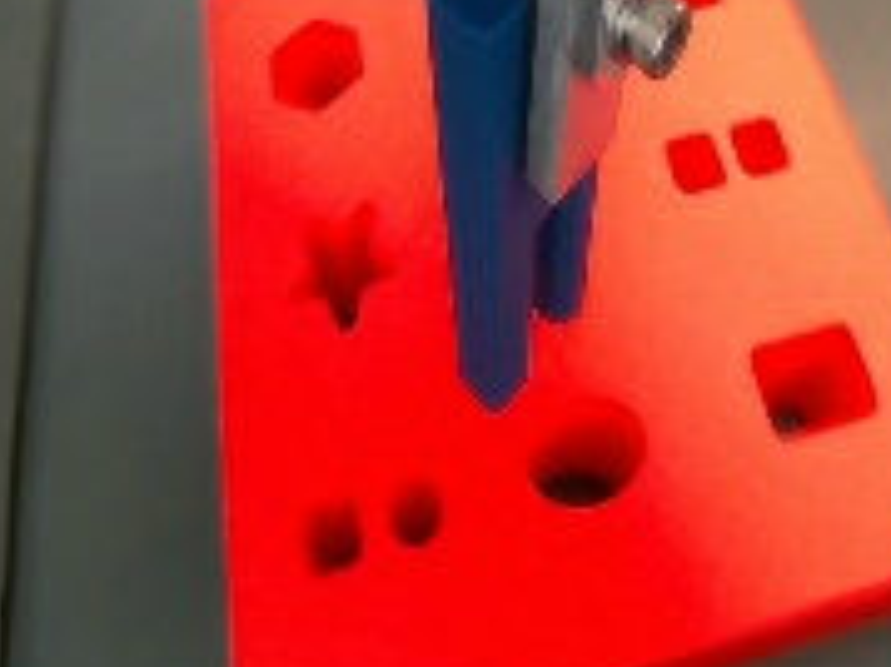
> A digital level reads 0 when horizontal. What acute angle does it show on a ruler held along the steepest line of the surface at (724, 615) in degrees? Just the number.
2
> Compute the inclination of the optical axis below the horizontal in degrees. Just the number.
63
